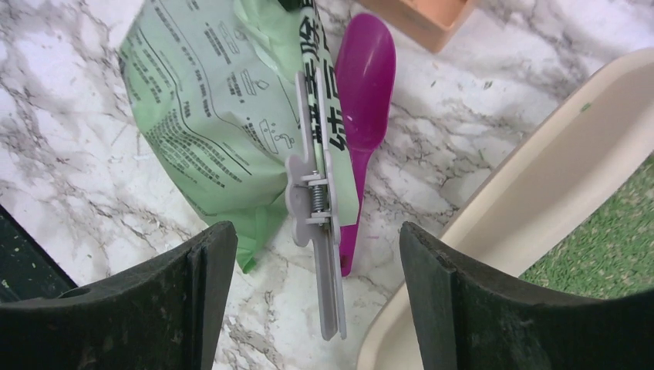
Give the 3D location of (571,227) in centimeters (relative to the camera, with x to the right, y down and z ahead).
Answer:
(12.5, 2.1, 17.1)

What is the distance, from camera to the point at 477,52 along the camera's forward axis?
1.086 ft

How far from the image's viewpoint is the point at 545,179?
201 mm

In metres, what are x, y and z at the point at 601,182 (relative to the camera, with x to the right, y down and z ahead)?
(0.138, -0.002, 0.167)

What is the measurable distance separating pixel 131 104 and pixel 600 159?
313mm

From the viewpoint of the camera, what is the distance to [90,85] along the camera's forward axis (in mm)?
355

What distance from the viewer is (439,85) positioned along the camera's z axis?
0.330 metres

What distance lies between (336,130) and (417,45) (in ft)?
0.611

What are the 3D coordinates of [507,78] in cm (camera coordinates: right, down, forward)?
(17.5, -10.7, 32.6)

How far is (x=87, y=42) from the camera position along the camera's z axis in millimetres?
362

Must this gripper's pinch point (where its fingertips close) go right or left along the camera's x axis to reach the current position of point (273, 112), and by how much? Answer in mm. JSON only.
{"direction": "left", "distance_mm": 32}

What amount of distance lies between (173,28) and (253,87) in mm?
76

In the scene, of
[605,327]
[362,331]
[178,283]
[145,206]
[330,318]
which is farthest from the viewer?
[145,206]

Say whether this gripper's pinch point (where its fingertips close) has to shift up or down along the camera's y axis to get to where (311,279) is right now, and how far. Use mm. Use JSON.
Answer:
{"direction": "down", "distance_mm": 68}

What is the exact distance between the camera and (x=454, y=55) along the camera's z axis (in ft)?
1.090

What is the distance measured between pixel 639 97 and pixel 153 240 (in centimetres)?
39.4

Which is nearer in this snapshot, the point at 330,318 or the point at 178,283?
the point at 178,283

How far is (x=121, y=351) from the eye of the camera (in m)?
0.068

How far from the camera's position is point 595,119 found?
0.687 ft

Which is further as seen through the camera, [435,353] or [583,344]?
[435,353]

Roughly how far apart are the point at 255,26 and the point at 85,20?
0.269 m

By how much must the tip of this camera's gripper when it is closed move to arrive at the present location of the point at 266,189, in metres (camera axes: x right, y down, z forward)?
(-0.042, -0.017, 0.103)

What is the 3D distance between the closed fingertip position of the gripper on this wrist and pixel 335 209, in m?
0.023

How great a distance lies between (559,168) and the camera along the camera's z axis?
0.198 metres

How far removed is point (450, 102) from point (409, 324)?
0.215 meters

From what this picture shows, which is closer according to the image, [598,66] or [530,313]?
[530,313]

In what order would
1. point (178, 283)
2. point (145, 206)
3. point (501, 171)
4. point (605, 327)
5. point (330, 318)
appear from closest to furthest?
point (605, 327) → point (178, 283) → point (330, 318) → point (501, 171) → point (145, 206)
